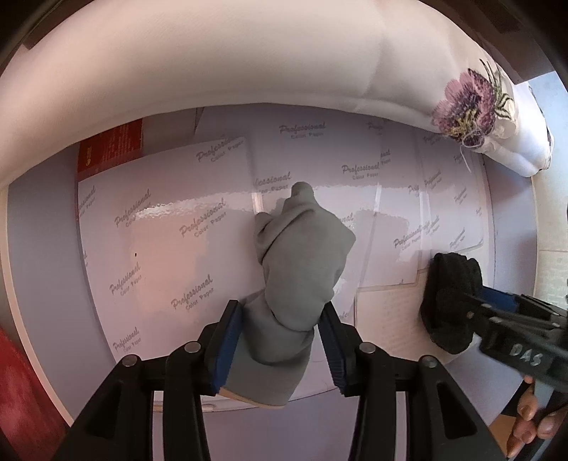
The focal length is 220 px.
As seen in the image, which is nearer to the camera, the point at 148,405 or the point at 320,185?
the point at 148,405

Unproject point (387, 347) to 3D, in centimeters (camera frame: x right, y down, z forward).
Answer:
(8.5, 8.4, 14.4)

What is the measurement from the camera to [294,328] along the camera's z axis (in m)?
0.099

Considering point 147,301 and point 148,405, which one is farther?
point 147,301

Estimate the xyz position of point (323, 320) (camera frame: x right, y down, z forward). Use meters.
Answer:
(0.021, 0.037, 0.098)

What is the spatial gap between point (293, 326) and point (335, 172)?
93 millimetres

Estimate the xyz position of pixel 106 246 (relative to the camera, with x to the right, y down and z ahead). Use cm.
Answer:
(-10.9, 0.3, 10.4)

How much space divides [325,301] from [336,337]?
2.2 centimetres

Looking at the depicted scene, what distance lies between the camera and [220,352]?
2.79 inches

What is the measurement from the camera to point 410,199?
0.138 metres

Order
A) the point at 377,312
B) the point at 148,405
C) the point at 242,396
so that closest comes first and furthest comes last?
the point at 148,405
the point at 242,396
the point at 377,312

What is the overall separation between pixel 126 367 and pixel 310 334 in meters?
0.087

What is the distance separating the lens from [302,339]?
0.336 feet

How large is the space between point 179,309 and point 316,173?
11.5 centimetres

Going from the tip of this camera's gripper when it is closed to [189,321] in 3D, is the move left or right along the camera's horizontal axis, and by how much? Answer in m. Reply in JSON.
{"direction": "left", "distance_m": 0.054}

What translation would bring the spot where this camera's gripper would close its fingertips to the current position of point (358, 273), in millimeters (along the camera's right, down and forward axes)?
(51, -14, 4)

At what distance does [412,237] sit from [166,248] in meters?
0.166

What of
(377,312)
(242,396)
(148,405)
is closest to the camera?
(148,405)

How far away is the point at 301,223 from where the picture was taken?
0.101m

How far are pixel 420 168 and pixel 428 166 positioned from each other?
0.012 meters

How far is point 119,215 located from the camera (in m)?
0.105

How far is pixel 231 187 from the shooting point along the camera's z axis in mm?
117

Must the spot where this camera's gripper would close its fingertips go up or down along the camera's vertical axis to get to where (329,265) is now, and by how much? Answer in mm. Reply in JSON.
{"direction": "up", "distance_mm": 24}

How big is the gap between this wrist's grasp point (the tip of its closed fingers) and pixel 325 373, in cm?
7.2

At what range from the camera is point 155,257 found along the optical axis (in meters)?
0.111

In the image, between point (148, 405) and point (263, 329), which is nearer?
point (148, 405)

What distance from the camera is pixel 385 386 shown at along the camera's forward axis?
0.051 metres
